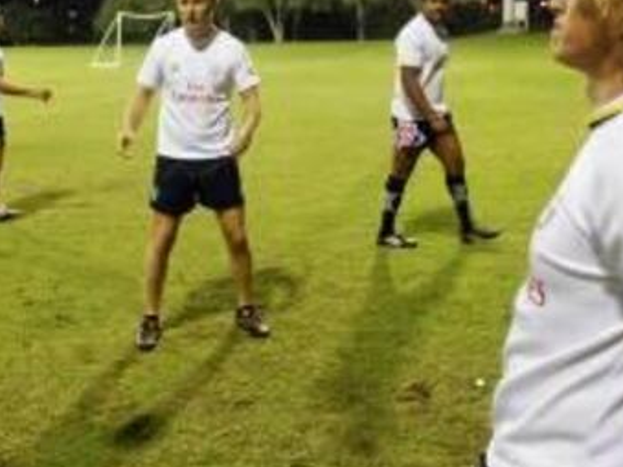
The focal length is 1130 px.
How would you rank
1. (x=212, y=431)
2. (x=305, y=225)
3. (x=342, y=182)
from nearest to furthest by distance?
1. (x=212, y=431)
2. (x=305, y=225)
3. (x=342, y=182)

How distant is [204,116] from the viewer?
296 inches

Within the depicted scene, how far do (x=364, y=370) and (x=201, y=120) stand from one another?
77.9 inches

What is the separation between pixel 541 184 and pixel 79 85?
22.9 m

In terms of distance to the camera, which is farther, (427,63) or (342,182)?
(342,182)

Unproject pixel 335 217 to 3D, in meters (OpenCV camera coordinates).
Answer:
(0.26, -0.17, 12.41)

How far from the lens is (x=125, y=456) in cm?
579

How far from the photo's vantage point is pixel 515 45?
50.5 m

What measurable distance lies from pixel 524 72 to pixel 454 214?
913 inches

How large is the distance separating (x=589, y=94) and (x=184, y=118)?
548cm

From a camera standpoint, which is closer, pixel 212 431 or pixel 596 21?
pixel 596 21

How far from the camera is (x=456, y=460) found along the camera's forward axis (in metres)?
5.77

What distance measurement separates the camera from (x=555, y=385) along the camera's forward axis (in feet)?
7.52

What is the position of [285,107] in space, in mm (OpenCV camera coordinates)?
(-601, -2917, 26027)

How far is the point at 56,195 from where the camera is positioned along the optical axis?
557 inches

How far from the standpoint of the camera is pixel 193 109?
7.52m

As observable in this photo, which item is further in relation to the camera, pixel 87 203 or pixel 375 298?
pixel 87 203

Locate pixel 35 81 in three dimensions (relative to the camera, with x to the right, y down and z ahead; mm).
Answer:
(-9058, -4981, 36545)

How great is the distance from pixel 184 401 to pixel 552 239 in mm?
4680

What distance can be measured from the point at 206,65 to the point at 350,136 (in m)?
12.5

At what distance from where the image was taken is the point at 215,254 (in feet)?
34.4

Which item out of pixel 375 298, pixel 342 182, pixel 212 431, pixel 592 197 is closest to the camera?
pixel 592 197

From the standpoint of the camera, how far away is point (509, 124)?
69.6ft
